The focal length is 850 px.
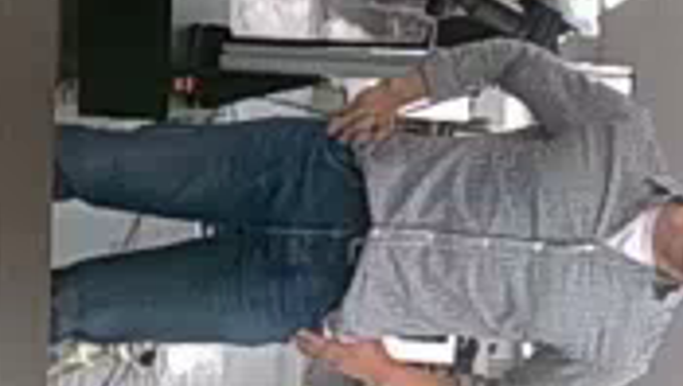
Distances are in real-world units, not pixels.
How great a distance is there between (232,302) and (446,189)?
0.38 metres

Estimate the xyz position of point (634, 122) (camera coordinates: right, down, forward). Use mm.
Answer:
(500, -121, 1390)

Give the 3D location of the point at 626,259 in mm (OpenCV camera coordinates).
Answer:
(463, 109, 1327)

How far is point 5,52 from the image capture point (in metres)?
0.72

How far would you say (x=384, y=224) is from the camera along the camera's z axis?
1.35 meters

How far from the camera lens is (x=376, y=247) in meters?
1.35

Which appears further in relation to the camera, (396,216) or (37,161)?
(396,216)

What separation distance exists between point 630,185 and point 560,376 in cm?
34.6

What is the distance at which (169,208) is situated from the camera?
147.1cm

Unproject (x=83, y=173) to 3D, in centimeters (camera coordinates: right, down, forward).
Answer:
(-41.2, -3.3, 148.2)

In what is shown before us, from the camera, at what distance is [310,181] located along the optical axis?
1382 mm

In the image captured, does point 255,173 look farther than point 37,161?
Yes

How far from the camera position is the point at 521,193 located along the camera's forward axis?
4.388 feet

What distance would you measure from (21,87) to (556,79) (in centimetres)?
95.1

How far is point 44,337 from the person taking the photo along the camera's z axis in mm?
806

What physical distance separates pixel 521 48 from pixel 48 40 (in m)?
0.92

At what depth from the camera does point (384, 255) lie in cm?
134.9

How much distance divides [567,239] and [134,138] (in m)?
0.74

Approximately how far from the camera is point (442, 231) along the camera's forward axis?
1.34 m

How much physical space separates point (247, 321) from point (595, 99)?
2.255 feet
